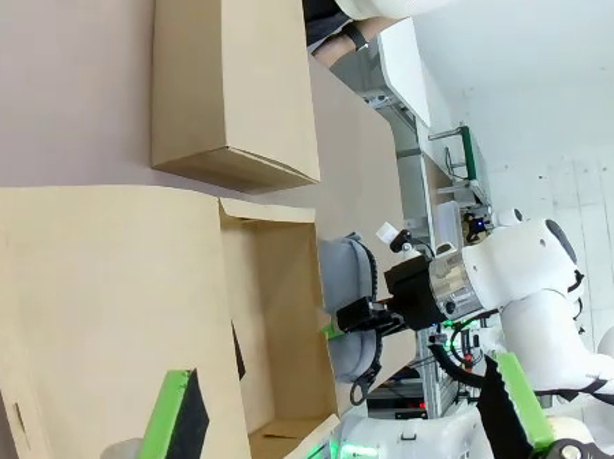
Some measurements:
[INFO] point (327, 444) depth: 97 centimeters
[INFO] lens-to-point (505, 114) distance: 343 centimeters
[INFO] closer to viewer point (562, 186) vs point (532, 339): point (532, 339)
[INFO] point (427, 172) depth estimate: 201 centimeters
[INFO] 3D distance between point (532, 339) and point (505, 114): 328 centimeters
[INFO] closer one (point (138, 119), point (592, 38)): point (138, 119)
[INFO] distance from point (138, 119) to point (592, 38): 328 centimeters
